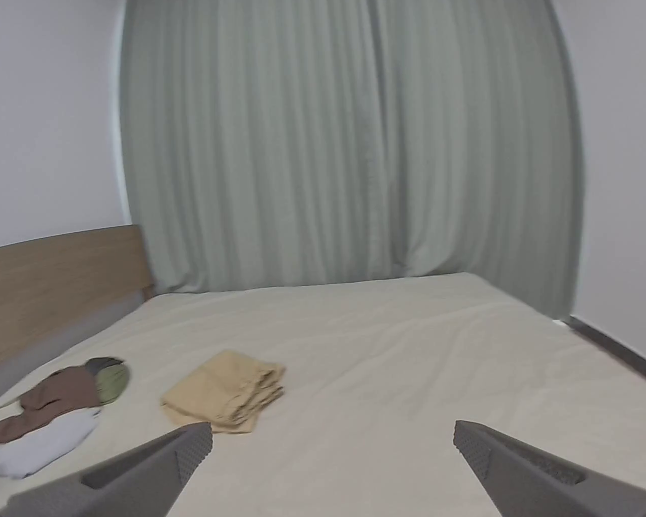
What is the depth value of the spot at pixel [375, 492], in inches? Reply in plain English.
Answer:
Somewhere near 11.1 inches.
camera distance: the spot at pixel [418, 427] less than the spot at pixel [207, 162]?
Answer:
yes
Say how far the spot at pixel [320, 452] is from the spot at pixel [207, 162]. Answer in inches. Reply in plain English.
Answer:
About 60.0 inches apart.
Need depth of the spot at pixel [313, 318] from the camera. Answer in inches. Reply in plain English.
Answer:
38.7 inches.
Is the spot at pixel [564, 236] nearer to the point the photo was taken from than the spot at pixel [320, 452]?
Answer:
no
How far does the camera sit from the spot at pixel [289, 55], in inches? Reply in plain English.
Answer:
It's 50.1 inches away.
